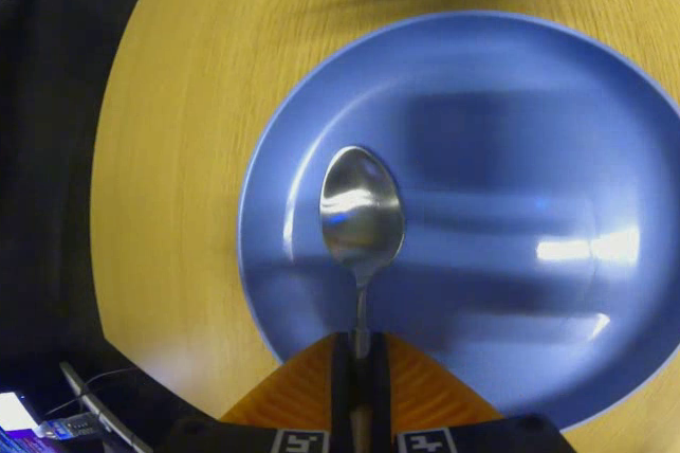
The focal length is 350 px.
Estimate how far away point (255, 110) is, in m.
0.20
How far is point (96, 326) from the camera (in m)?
0.60
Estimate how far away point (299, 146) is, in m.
0.16
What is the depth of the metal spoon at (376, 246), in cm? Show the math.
Actual size ≈ 3.3 cm
Edge pixels: (334, 257), (402, 240)
Apparent size = √((402 − 334)² + (257 − 240)²) = 70 px
Depth = focal length × actual size / apparent size = 350 × 3.3 / 70 = 16.5 cm
